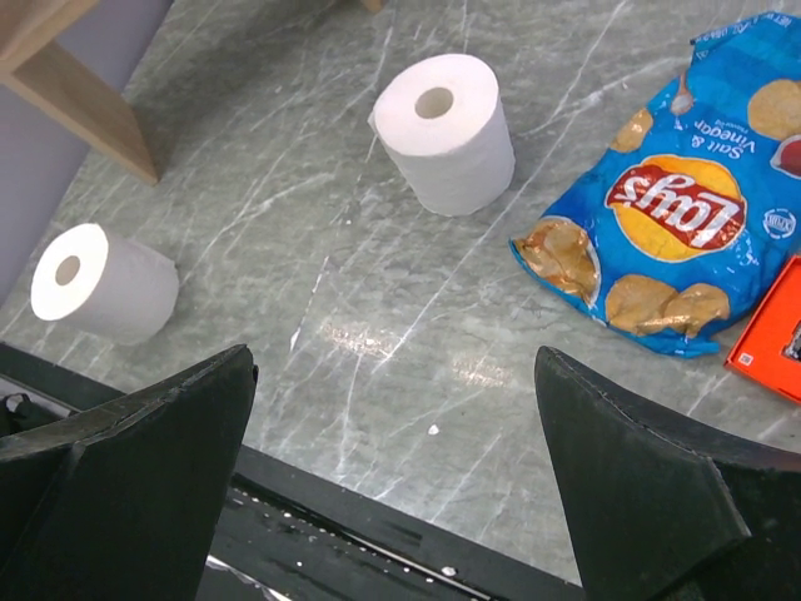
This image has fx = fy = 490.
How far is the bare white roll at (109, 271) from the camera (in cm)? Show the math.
Physical size ≈ 10.7 cm
Edges: (91, 332), (120, 237)
Size in the image = √((120 - 91)² + (332 - 237)²) = 99 px
Distance = focal length × physical size / size in the image = 490 × 10.7 / 99 = 53.0 cm
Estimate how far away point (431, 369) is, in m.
0.45
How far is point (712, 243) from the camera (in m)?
0.38
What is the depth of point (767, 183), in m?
0.38
